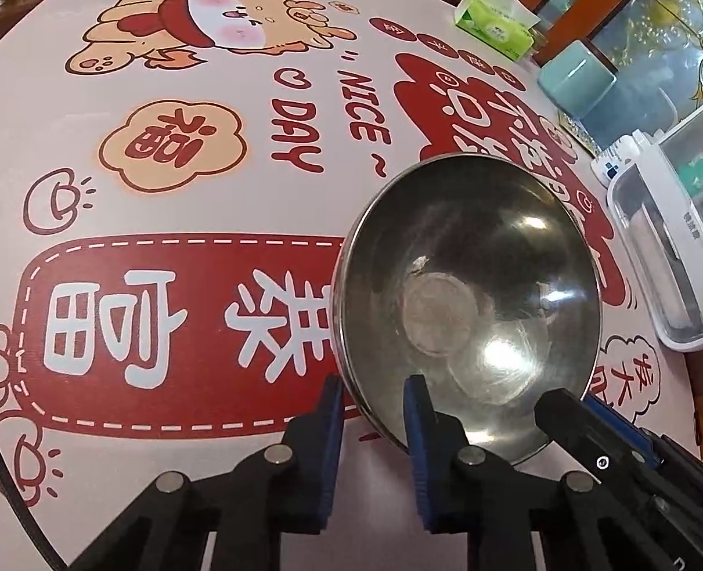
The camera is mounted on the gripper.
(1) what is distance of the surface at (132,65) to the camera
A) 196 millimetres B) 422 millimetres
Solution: A) 196 millimetres
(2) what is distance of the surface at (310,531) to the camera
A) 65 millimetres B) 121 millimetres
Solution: A) 65 millimetres
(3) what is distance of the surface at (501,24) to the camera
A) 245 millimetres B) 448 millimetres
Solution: B) 448 millimetres
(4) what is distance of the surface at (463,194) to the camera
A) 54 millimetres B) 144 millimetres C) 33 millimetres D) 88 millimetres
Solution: B) 144 millimetres
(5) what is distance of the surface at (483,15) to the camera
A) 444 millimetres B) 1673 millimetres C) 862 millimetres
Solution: A) 444 millimetres
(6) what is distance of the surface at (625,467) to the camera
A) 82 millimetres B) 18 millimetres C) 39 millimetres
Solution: A) 82 millimetres
